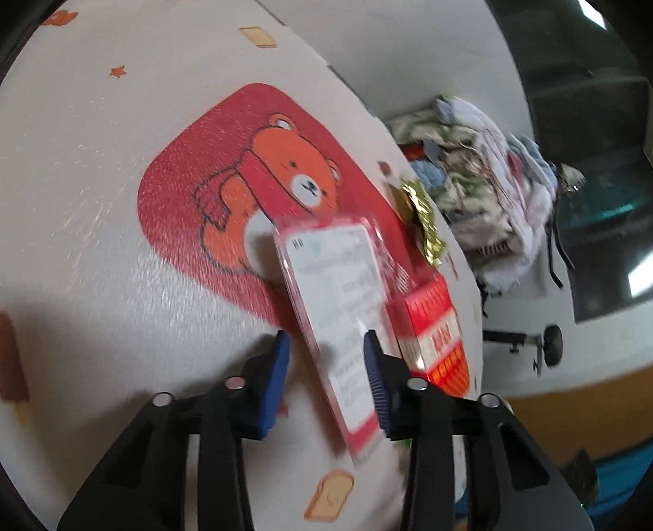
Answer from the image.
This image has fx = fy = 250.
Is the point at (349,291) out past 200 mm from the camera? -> no
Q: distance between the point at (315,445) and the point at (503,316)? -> The actual distance between the point at (315,445) and the point at (503,316) is close to 1482 mm.
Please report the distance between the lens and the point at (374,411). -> Judging by eye, the point at (374,411) is 159 mm from the camera.
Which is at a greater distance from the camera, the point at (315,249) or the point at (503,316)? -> Between the point at (315,249) and the point at (503,316), the object deeper in the scene is the point at (503,316).
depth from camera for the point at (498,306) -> The point at (498,306) appears at a camera distance of 1214 mm.
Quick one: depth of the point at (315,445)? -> The depth at the point at (315,445) is 132 mm.
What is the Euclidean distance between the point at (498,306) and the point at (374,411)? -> distance from the point at (498,306) to the point at (374,411) is roughly 1447 mm
